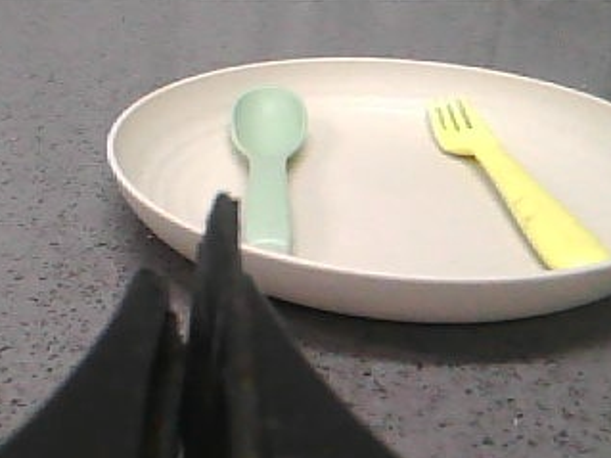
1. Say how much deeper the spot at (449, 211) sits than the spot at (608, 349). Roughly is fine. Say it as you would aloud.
eight centimetres
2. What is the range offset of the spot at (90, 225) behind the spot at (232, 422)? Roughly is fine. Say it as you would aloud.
twenty-eight centimetres
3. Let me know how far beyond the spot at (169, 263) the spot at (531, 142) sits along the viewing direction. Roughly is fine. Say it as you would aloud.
nine centimetres
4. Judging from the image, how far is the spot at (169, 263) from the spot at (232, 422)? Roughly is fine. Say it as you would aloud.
twenty-six centimetres
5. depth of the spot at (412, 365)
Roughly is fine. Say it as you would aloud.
thirty centimetres
